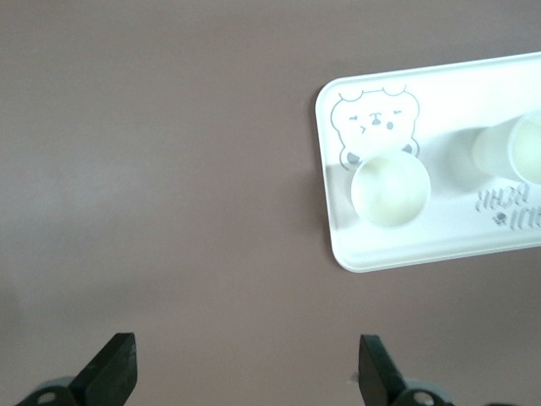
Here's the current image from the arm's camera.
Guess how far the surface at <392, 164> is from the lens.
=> 0.439m.
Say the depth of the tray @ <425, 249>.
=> 0.449m.
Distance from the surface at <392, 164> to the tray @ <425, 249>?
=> 0.109m.
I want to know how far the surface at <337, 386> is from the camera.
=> 0.468m.
